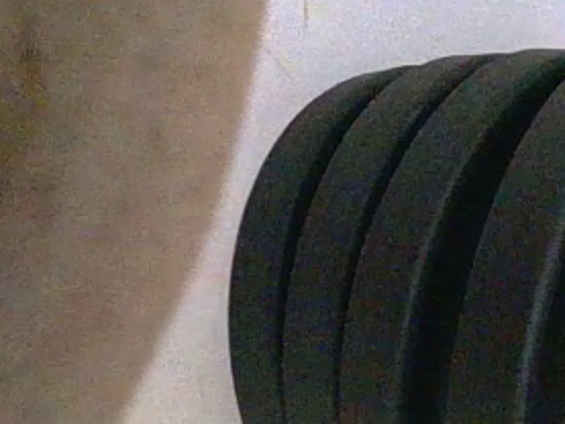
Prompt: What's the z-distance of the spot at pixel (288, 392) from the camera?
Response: around 107 mm

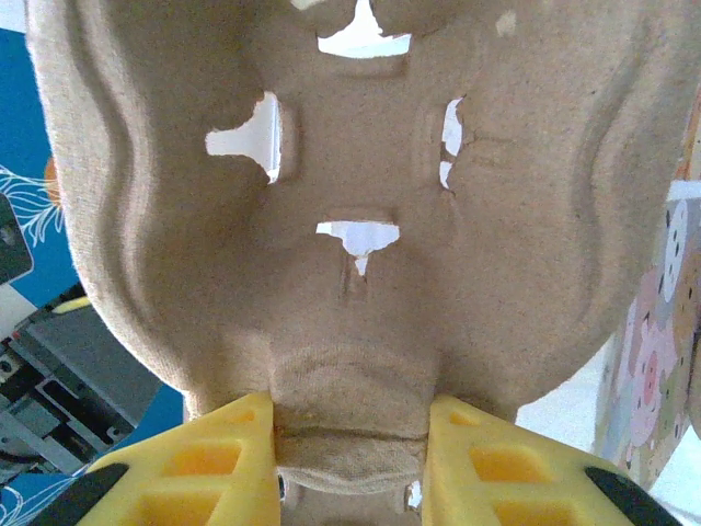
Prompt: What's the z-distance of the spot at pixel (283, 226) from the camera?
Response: around 106 mm

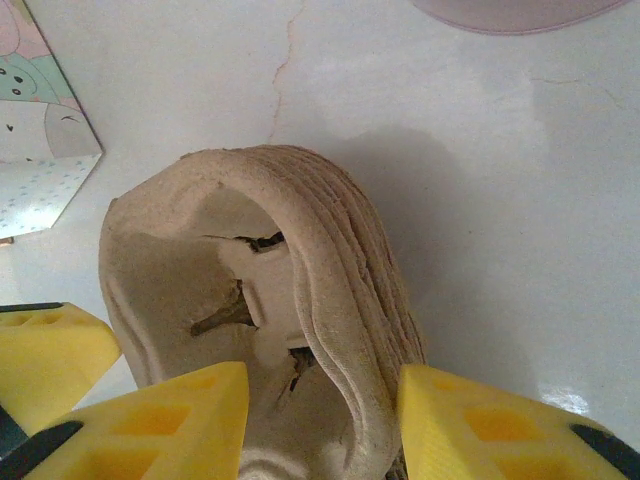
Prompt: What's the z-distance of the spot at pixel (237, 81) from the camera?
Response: around 173 mm

